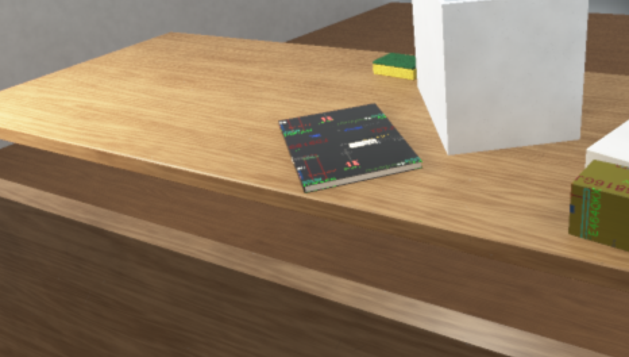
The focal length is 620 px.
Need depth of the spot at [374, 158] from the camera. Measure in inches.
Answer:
34.8 inches
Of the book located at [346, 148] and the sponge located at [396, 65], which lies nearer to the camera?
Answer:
the book
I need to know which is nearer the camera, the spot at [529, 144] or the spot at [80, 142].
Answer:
the spot at [529, 144]
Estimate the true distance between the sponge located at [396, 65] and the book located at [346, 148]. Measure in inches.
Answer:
13.3 inches
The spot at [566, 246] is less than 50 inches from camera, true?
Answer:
yep
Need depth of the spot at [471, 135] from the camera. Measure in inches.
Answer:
34.4 inches
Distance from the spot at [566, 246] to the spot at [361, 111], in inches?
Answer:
18.9 inches
